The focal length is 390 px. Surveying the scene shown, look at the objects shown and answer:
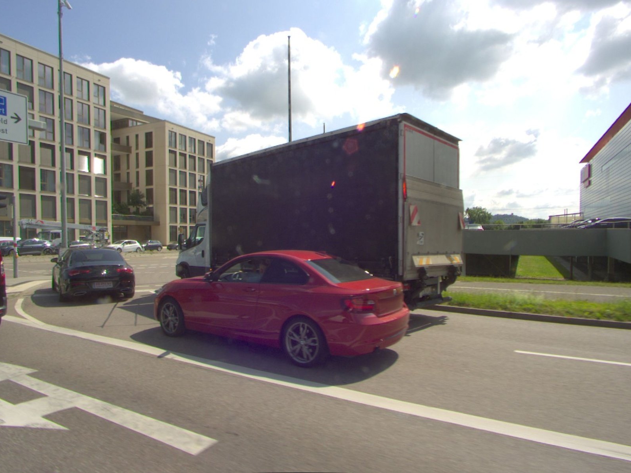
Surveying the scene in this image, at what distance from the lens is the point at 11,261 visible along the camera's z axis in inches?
245

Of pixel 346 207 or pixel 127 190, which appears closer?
pixel 346 207

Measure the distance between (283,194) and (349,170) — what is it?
1.96 m

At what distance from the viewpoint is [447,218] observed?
25.7ft

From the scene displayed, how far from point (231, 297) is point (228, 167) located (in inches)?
226

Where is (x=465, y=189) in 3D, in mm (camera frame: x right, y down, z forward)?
(3251, -973, 8603)

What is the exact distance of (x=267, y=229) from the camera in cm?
934

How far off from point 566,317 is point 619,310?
1.09m

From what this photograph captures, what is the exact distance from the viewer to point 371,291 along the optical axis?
4.67m

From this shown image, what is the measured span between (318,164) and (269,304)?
3.96 m

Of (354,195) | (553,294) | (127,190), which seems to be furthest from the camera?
(127,190)

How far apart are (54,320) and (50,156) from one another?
57.5m

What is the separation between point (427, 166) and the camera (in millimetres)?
7398

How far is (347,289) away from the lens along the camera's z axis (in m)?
4.72

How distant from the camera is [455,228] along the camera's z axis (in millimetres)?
8220

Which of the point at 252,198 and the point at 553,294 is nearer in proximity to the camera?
the point at 252,198

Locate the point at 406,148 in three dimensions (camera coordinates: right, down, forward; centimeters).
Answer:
(159, -148, 692)

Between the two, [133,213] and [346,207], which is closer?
[346,207]

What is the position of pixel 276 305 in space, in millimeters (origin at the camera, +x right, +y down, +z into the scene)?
(-521, 878, 5091)

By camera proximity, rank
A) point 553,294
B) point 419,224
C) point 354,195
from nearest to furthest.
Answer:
point 419,224, point 354,195, point 553,294

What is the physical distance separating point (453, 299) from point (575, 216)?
60.9 m

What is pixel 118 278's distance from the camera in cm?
970

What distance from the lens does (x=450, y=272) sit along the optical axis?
8119 mm
